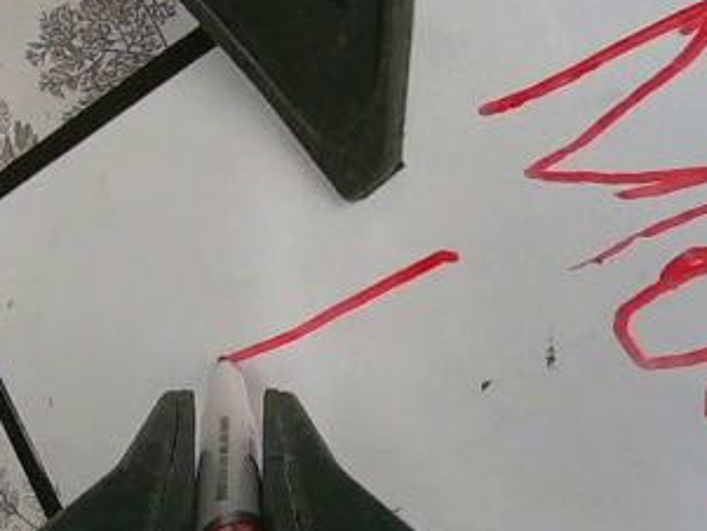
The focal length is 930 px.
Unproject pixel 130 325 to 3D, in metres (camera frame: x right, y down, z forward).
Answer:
(-0.050, 0.013, 0.203)

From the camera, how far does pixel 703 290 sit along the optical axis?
16.9 cm

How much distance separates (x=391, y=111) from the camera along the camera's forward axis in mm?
174

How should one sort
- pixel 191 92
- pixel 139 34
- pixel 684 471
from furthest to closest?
pixel 139 34 → pixel 191 92 → pixel 684 471

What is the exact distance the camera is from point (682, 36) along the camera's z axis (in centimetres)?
16.6

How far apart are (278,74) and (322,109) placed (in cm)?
1.1

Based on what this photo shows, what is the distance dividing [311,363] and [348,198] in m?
0.035

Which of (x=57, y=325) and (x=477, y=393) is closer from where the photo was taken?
(x=477, y=393)

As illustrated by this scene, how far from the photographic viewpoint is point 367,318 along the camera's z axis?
187 mm

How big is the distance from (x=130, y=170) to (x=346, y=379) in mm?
66

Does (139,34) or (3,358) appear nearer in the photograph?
(3,358)

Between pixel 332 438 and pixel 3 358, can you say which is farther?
pixel 3 358

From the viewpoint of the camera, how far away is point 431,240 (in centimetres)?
18.2

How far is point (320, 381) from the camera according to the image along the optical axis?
0.626ft

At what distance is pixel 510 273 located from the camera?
178 mm

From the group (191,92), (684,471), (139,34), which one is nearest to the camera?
(684,471)

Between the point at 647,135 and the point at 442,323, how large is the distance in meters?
0.050

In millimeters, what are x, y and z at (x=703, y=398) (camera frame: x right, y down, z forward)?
(61, 24, 170)

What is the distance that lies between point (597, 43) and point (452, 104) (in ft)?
0.090

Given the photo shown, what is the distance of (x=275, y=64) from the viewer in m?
0.177

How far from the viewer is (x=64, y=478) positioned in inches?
8.32

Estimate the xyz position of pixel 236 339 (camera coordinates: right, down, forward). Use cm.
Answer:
(-2.5, 1.6, 19.5)

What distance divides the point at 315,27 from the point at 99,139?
5.9 centimetres
